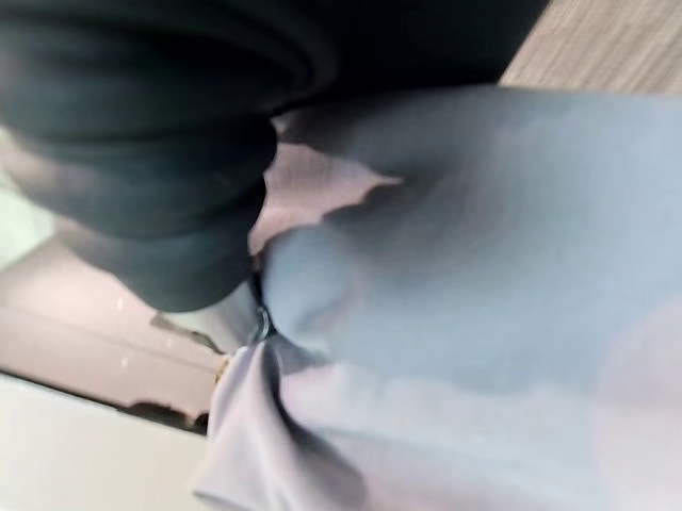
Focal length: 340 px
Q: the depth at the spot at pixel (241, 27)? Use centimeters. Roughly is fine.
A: 10cm
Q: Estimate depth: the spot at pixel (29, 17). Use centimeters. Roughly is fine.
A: 9cm
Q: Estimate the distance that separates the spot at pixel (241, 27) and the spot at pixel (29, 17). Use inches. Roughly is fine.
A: 2in
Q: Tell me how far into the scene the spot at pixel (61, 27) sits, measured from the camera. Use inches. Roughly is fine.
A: 4in
